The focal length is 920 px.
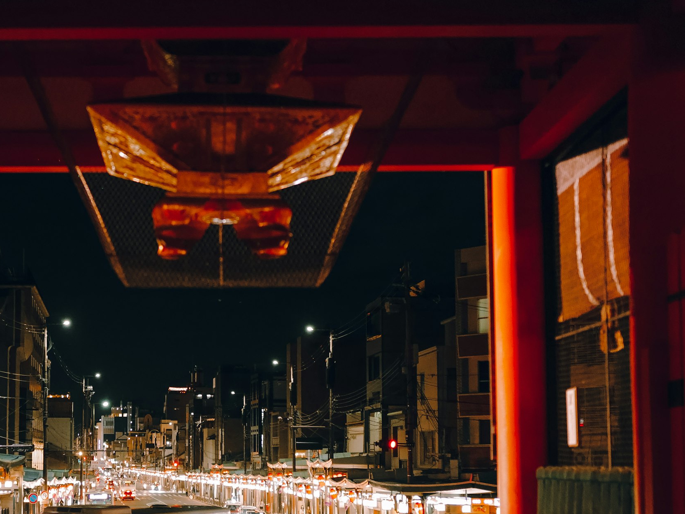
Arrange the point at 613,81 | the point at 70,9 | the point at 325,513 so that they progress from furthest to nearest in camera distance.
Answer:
1. the point at 325,513
2. the point at 613,81
3. the point at 70,9

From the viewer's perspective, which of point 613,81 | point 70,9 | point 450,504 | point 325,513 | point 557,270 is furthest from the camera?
point 325,513

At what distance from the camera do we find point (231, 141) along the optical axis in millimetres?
6223

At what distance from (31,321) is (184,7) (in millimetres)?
69149

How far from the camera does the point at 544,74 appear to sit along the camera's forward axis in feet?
25.1

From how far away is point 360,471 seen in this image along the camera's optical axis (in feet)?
159

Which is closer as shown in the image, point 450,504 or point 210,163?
point 210,163

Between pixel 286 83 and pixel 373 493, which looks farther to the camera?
pixel 373 493

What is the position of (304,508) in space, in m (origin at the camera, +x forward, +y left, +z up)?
(55.10, 2.30, -15.20)

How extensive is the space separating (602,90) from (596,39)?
0.38 metres

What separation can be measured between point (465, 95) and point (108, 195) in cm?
305

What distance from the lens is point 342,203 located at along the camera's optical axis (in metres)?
7.52

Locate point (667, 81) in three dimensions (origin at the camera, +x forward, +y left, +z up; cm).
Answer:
(589, -182, 98)

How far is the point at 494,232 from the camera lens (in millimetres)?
8750

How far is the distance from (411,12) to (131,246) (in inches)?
119

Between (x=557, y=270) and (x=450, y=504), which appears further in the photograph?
(x=450, y=504)

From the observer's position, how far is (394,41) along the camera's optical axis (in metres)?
7.61

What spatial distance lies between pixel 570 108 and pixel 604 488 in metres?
2.75

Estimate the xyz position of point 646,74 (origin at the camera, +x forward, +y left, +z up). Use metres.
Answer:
(5.96, -1.73, 1.04)

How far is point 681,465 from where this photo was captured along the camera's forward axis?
16.6 feet

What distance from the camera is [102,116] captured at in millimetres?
5924

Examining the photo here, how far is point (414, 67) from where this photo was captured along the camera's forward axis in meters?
6.72

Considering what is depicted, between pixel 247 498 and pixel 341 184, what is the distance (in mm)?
73914
